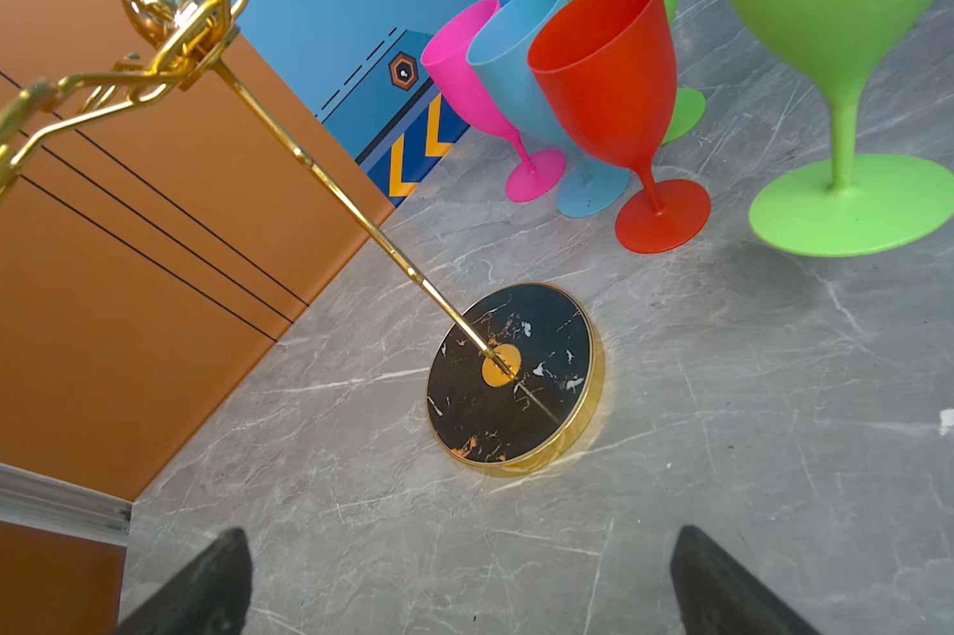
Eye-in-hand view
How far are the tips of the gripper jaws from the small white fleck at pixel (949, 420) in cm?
26.0

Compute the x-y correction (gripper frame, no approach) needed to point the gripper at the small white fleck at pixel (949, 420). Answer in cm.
right 23.5 / down 5.1

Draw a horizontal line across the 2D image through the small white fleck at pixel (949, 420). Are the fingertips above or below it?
below

